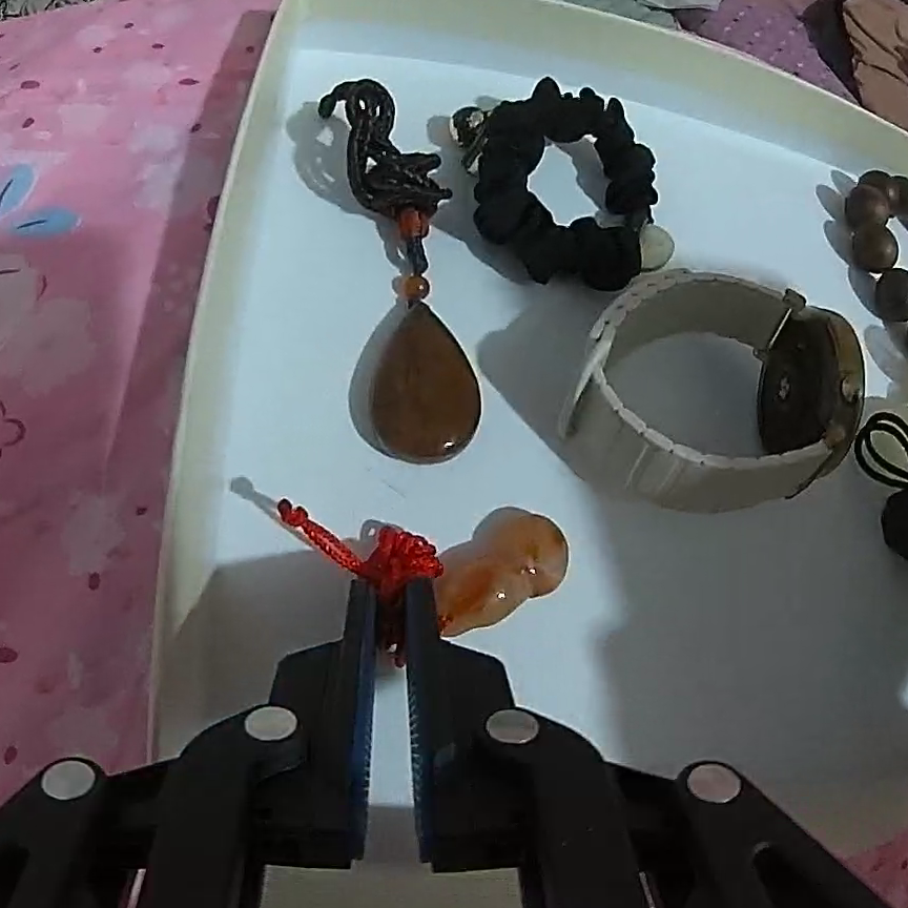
Q: Which of these is tinier in real life, the brown teardrop pendant or the black scrunchie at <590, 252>?
A: brown teardrop pendant
Q: Going by the image alone, is the black scrunchie on the right or the left of the brown teardrop pendant?
A: right
Q: Imagine sliding the white tray at <770, 641> to where the black scrunchie at <590, 252> is: how far left/right, up/down and forward/back does it go, by the camera's axes? (Unit: inches) Positive means right and up and forward.
A: (-1.8, 4.0, 0.6)
Q: Is the brown teardrop pendant down or up from the white tray at <770, 641>, going by the image?
A: up
